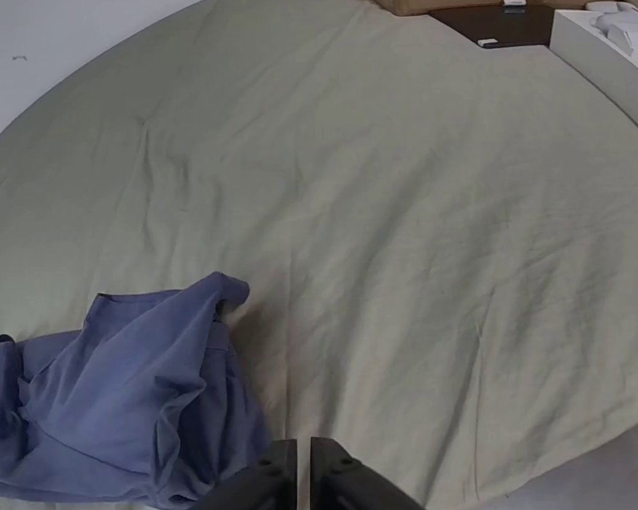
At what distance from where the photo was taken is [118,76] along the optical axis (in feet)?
2.071

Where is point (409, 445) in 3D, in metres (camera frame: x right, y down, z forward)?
(0.057, 0.115, 0.189)

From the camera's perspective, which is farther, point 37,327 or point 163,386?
point 37,327

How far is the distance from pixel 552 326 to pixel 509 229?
0.083 metres

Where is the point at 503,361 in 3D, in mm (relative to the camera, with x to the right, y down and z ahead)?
(122, 66, 202)

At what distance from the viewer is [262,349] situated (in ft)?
0.798

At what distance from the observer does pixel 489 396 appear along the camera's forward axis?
0.192 meters

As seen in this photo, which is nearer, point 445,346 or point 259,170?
point 445,346

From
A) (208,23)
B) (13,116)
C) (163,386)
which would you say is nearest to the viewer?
(163,386)

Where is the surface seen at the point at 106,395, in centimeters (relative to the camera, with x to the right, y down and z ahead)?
(-14.1, 9.0, 19.1)

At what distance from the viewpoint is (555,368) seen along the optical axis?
191 millimetres

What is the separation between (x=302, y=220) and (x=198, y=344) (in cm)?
14.5

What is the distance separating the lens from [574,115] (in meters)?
0.307

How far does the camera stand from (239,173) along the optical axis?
34.4 centimetres

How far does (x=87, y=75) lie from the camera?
2.432ft

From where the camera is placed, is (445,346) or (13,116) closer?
(445,346)

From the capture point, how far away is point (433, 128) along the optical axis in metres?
0.326

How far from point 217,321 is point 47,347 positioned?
0.724 feet

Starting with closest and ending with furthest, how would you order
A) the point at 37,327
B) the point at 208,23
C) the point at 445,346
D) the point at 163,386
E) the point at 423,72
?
1. the point at 163,386
2. the point at 445,346
3. the point at 37,327
4. the point at 423,72
5. the point at 208,23

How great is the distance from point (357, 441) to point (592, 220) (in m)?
0.259

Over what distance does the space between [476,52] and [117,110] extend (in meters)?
0.570

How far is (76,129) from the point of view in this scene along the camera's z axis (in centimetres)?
54.5

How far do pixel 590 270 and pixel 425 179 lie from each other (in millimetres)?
156
